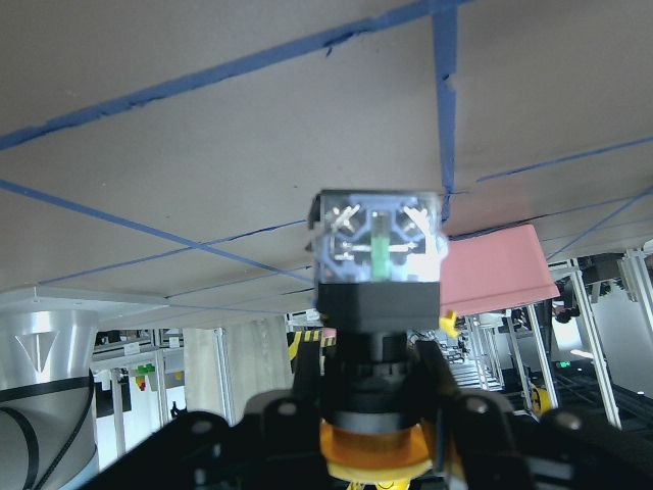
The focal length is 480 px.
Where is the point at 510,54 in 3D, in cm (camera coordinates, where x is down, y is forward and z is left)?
(-8.7, 22.0, -8.1)

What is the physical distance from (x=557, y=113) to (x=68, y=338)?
0.60 meters

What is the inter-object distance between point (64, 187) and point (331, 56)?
180 millimetres

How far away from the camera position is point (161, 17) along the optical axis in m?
0.16

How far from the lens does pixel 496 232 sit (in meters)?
0.64

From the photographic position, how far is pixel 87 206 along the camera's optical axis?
12.32 inches

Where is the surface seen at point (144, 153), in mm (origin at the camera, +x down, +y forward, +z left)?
(-48, 253, 101)

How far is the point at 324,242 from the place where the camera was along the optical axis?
0.13m

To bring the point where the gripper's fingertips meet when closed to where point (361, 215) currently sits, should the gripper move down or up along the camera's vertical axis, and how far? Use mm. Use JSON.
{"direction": "up", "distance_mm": 46}

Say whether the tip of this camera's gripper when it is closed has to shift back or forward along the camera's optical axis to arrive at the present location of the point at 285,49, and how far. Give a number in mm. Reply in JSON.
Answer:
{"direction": "forward", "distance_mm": 29}

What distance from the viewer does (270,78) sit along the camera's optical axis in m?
0.20

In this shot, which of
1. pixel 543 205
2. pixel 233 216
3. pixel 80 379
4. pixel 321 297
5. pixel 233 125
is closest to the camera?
pixel 321 297

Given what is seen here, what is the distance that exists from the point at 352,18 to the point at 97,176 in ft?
0.57

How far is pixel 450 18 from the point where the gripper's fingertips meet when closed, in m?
0.13

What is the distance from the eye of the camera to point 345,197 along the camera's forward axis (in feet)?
0.42

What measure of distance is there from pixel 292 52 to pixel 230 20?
0.03 meters

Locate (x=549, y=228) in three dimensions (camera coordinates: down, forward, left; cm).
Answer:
(-2.3, 70.9, -31.9)

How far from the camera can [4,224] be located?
12.51 inches

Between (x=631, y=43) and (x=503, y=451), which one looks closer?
(x=503, y=451)

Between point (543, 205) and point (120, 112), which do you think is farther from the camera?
point (543, 205)

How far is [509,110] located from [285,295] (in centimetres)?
71.6

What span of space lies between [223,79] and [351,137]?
0.317 ft

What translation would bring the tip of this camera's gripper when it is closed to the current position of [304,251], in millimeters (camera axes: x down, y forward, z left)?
(-29, 411, 47)

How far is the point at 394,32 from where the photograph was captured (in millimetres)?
189

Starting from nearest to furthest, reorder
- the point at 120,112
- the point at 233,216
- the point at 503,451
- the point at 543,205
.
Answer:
the point at 503,451
the point at 120,112
the point at 233,216
the point at 543,205

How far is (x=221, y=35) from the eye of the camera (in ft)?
0.57

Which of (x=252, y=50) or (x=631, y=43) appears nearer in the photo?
(x=252, y=50)
